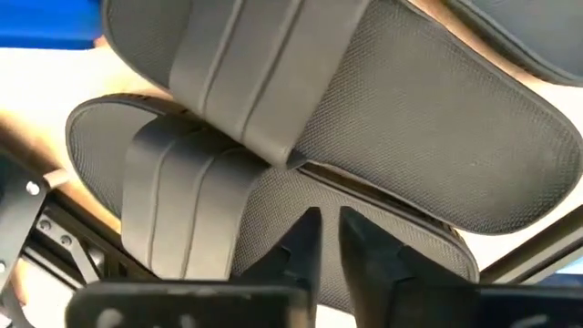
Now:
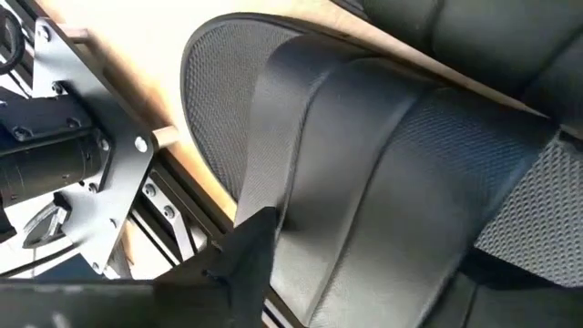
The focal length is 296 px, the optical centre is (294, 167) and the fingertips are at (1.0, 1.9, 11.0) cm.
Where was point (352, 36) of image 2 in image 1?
[189, 111]
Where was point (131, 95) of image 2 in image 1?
[15, 146]
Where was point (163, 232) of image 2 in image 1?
[61, 262]
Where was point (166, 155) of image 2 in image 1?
[58, 194]
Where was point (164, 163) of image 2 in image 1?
[57, 201]
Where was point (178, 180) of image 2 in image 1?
[73, 213]
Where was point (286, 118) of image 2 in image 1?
[149, 172]
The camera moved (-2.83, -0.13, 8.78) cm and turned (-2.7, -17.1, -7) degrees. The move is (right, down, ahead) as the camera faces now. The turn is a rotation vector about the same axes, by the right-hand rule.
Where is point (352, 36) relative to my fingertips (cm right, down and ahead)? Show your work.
Match in image 1: (189, 111)
Lens distortion: small
Corrected for the turn = (189, 111) rotated by (2.7, 17.1, 7) degrees = (289, 93)
Shift in x = 289 - 352 = -63 px
Pixels from centre = 289 - 294 = -5 px
Depth = (focal length * move right - pixels from centre * move ahead) / shift = (296 * (-2.83) - (-5) * 8.78) / (-63) = (-837.68 - (-43.9)) / (-63) = -793.78 / (-63) = 12.6 cm
Right of the camera = (x - centre x) * depth / focal length = (352 - 294) * 12.6 / 296 = 2.5 cm
Down from the camera = (y - centre y) * depth / focal length = (36 - 167) * 12.6 / 296 = -5.6 cm
Offset = (right, down, depth) - fingertips = (2.5, -5.6, 12.6) - (1.0, 1.9, 11.0) = (1.5, -7.5, 1.6) cm
Between the fingers? no
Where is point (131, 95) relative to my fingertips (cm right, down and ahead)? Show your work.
Match in image 1: (15, 146)
Lens distortion: small, but the shift is too small to rely on once the turn is undone
Depth by eye ~ 21.7 cm
Right of the camera = (x - centre x) * depth / focal length = (131 - 294) * 21.7 / 296 = -11.9 cm
Down from the camera = (y - centre y) * depth / focal length = (95 - 167) * 21.7 / 296 = -5.3 cm
Offset = (right, down, depth) - fingertips = (-11.9, -5.3, 21.7) - (1.0, 1.9, 11.0) = (-12.9, -7.2, 10.7) cm
Between the fingers? no
